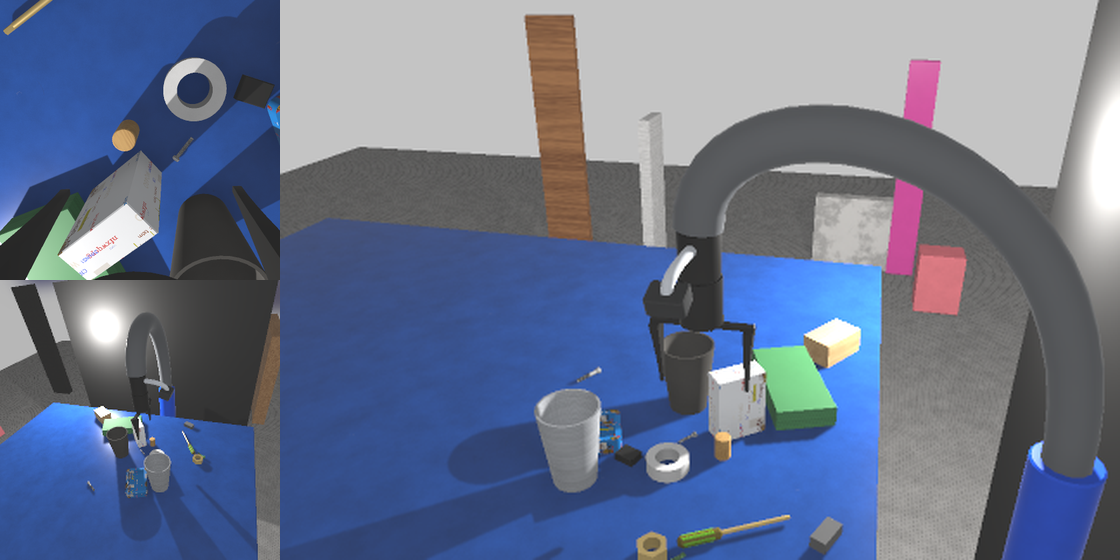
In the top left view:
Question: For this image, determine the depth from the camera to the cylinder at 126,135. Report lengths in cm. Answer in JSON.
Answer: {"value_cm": 24}

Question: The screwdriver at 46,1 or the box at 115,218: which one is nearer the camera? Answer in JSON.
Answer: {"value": "box"}

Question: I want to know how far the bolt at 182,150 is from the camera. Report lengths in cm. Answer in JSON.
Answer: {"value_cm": 27}

